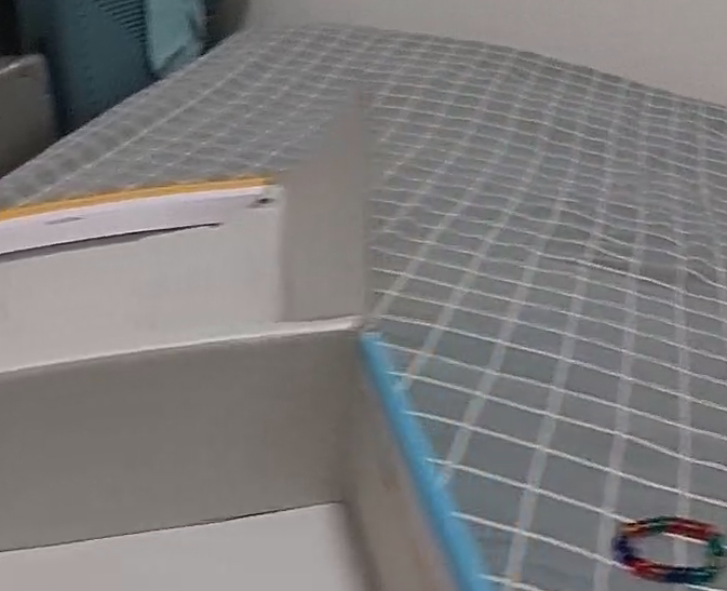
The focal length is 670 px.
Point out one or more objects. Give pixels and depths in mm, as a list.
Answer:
- open white box [45, 418]: 265 mm

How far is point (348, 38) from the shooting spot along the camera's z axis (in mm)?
1152

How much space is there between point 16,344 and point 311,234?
0.237m

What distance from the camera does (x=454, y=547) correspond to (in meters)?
0.200

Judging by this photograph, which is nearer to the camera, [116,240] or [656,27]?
[116,240]

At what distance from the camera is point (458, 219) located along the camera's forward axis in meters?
0.692

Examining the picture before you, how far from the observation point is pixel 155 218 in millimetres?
482

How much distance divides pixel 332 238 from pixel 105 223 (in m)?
0.212

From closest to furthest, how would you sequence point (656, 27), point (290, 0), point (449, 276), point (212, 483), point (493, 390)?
1. point (212, 483)
2. point (493, 390)
3. point (449, 276)
4. point (656, 27)
5. point (290, 0)

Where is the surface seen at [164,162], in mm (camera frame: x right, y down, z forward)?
(-241, -171, 789)

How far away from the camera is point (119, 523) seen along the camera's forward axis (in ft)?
1.028

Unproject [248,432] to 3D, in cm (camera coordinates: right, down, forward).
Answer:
(-5.4, 6.3, 30.3)

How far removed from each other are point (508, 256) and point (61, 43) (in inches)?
28.69

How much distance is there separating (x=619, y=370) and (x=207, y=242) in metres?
0.326

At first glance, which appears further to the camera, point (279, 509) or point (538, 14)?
point (538, 14)

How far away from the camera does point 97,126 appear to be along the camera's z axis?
0.863 m

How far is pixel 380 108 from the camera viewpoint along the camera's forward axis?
0.949 meters

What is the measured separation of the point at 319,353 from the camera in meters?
0.288
